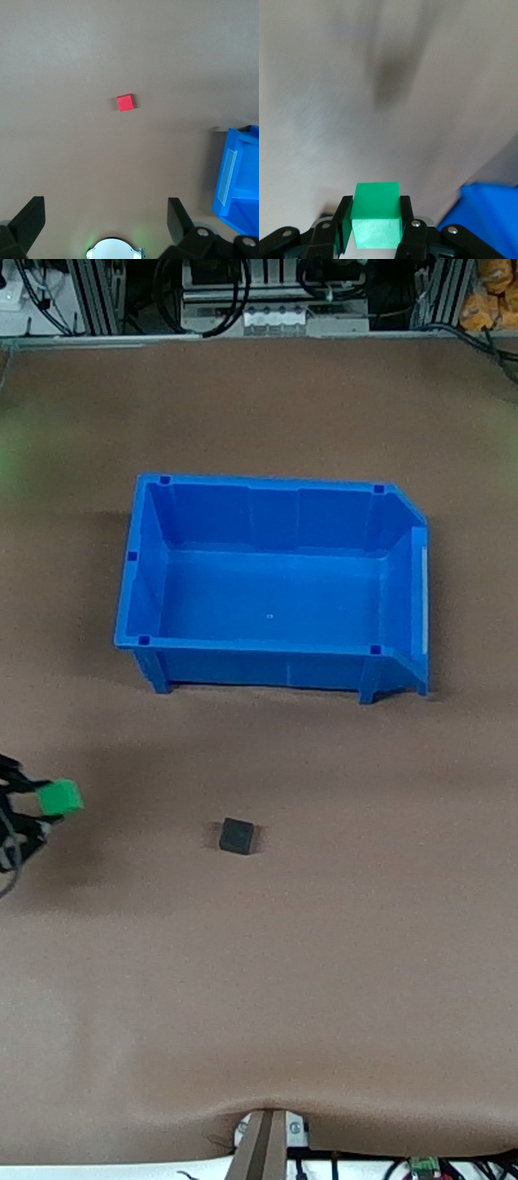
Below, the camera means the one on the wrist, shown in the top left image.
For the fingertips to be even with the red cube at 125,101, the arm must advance 37.9 cm.
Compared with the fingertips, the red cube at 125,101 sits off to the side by 2.5 cm right.
